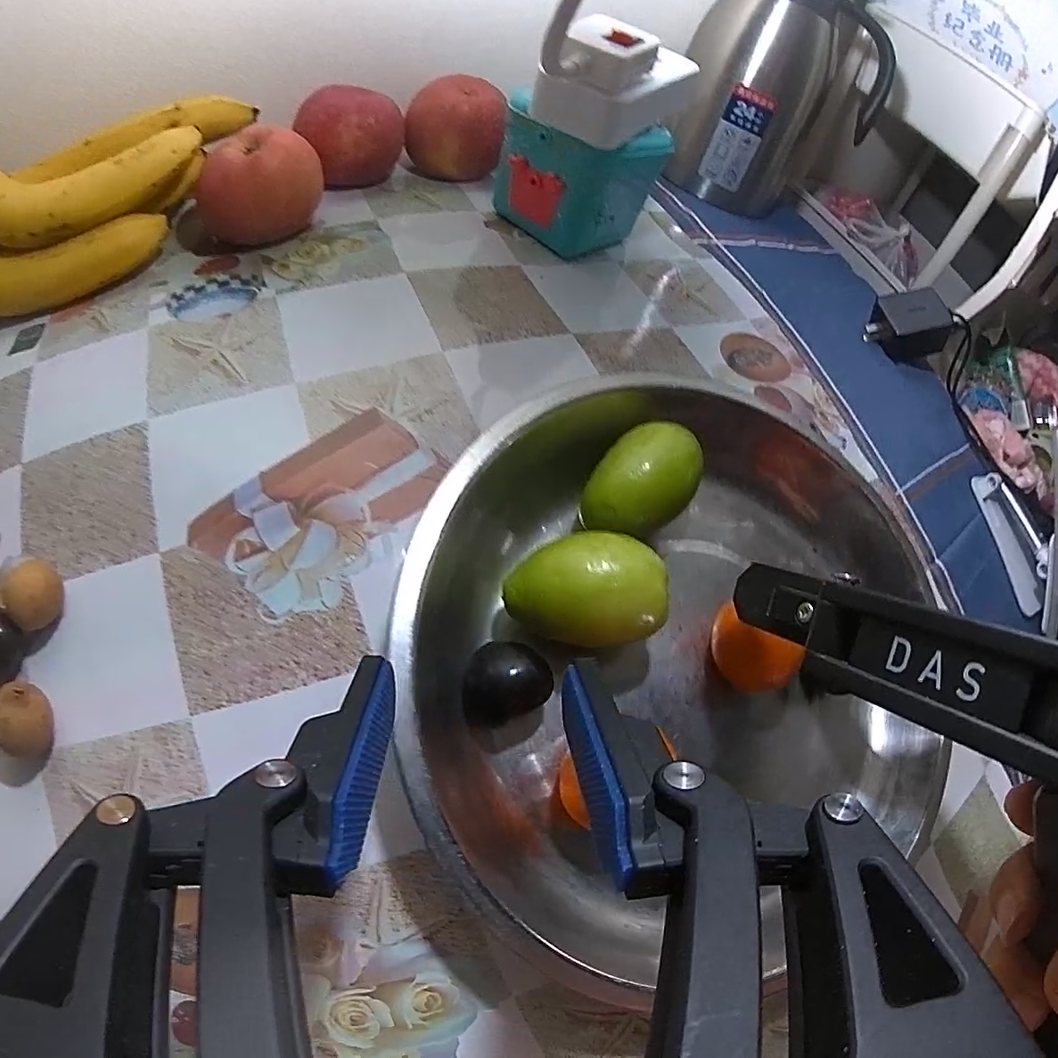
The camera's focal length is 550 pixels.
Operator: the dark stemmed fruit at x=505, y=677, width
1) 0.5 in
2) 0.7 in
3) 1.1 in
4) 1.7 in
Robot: 3) 1.1 in
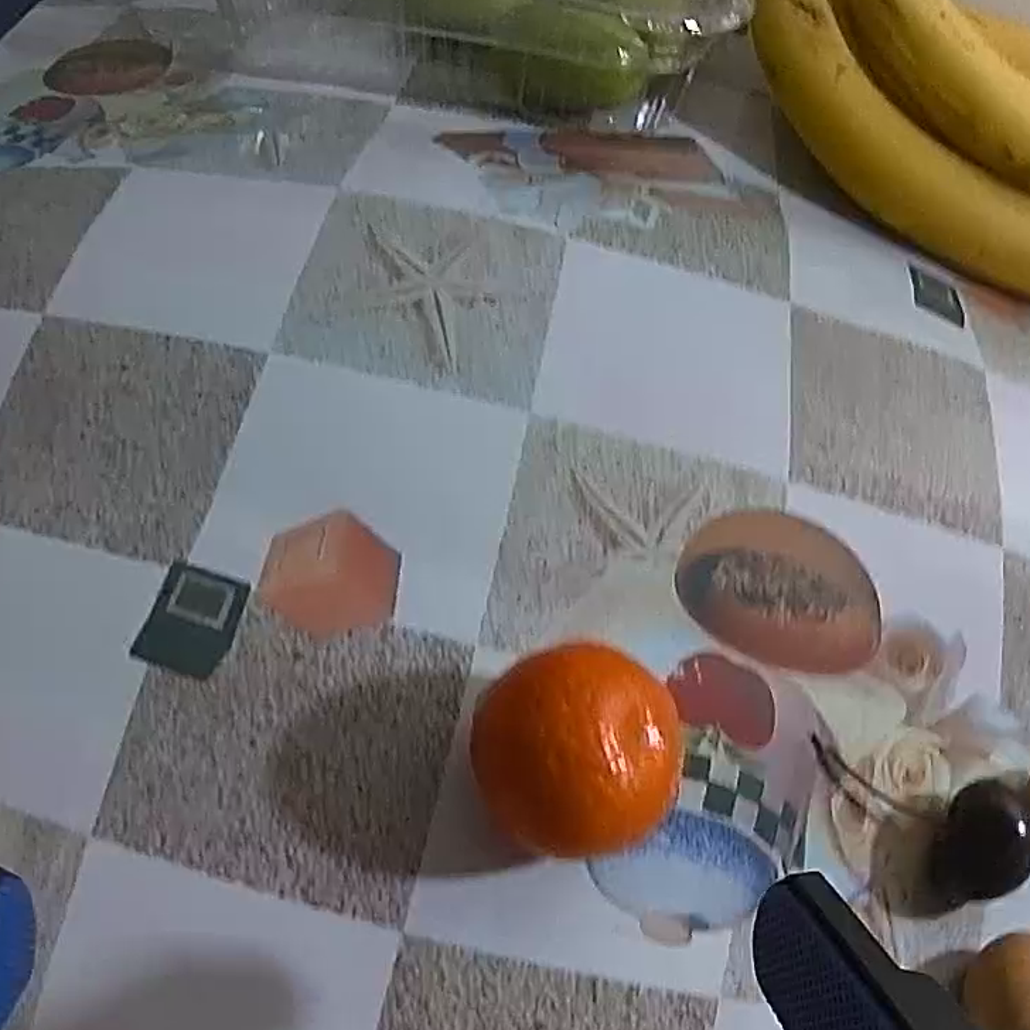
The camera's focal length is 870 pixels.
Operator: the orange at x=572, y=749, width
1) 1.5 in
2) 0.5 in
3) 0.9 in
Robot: 1) 1.5 in
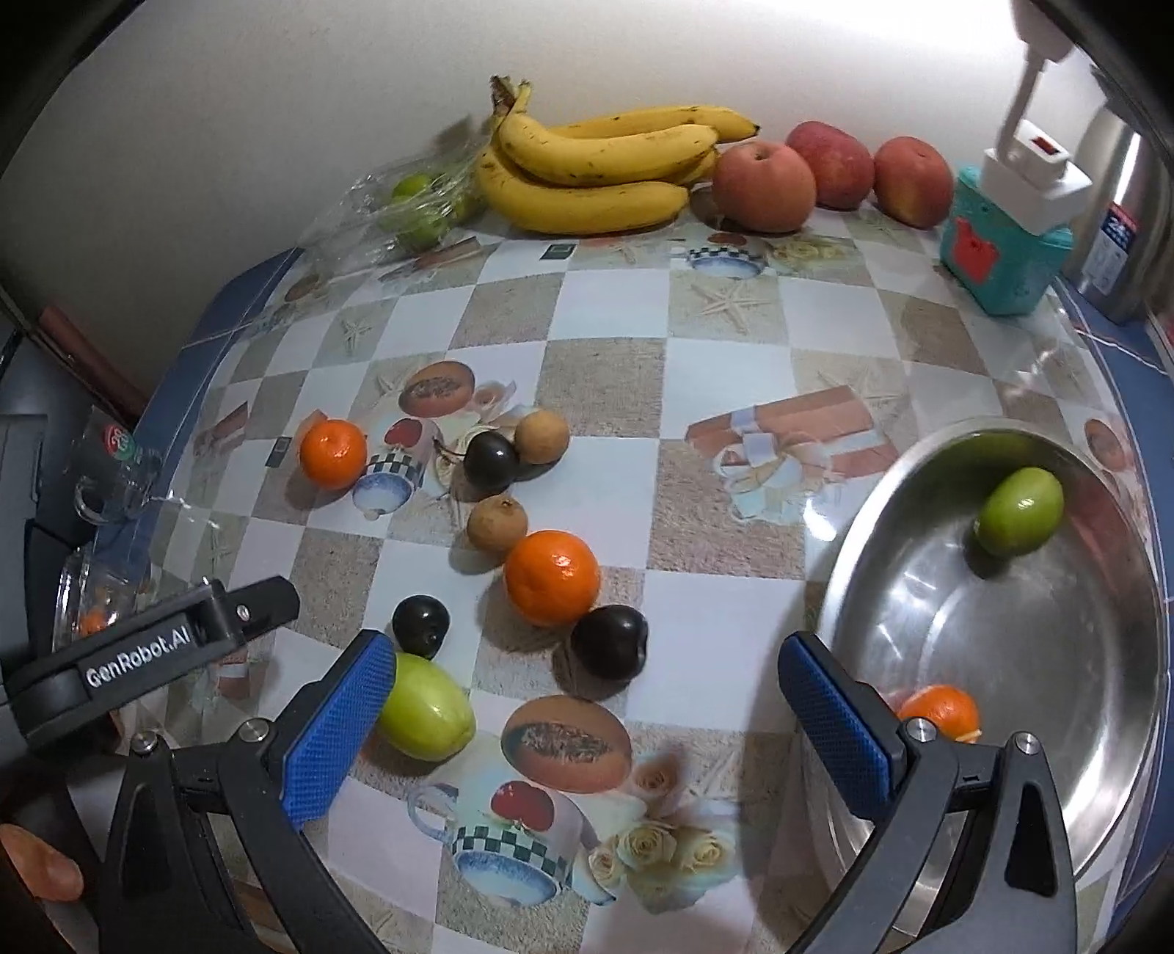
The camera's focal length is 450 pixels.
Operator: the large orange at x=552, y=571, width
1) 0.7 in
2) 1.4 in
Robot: 2) 1.4 in
